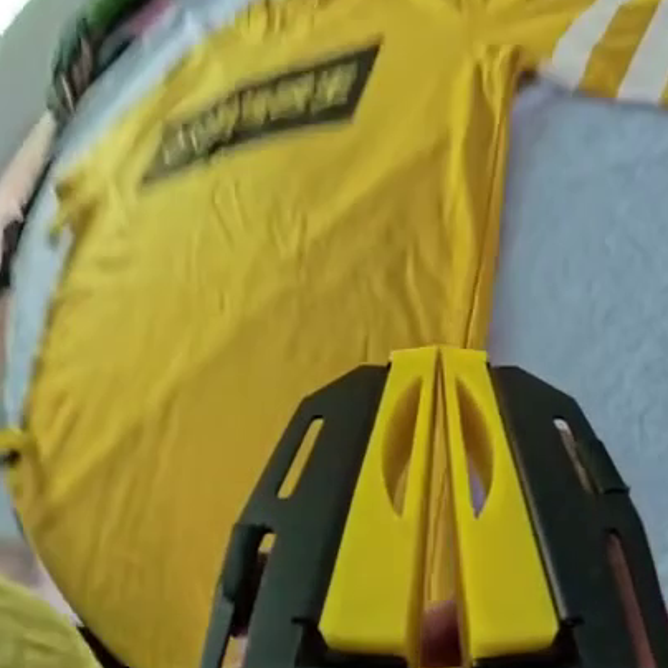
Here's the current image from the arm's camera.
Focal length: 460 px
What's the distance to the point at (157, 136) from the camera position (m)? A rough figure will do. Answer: Somewhere near 0.61 meters.
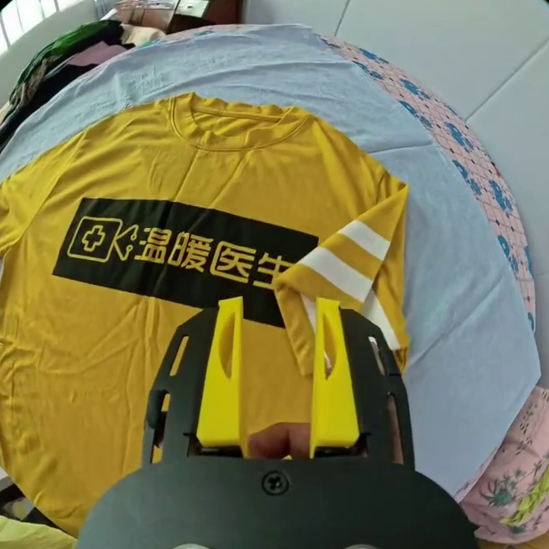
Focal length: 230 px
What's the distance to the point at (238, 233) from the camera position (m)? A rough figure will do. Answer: Somewhere near 0.26 meters.
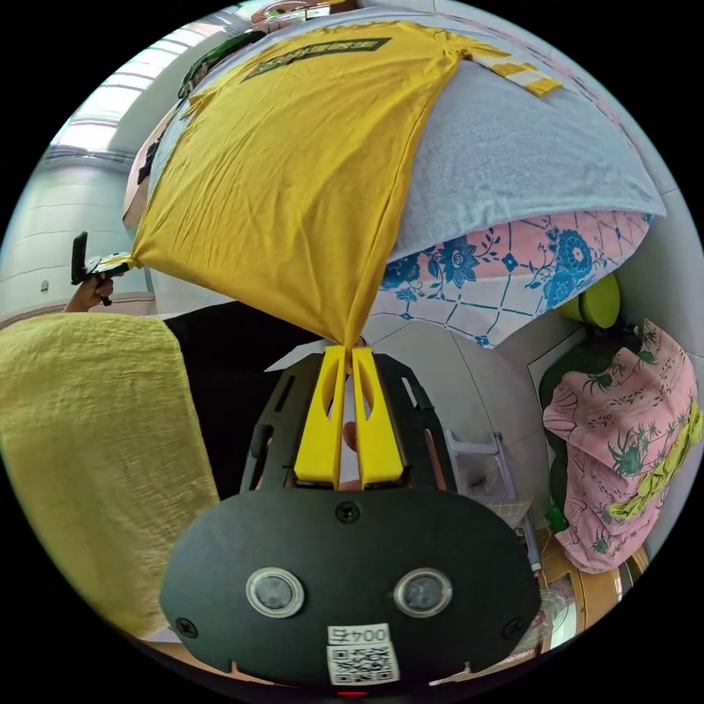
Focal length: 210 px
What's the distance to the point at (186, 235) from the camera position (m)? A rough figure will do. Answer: Somewhere near 0.23 meters.
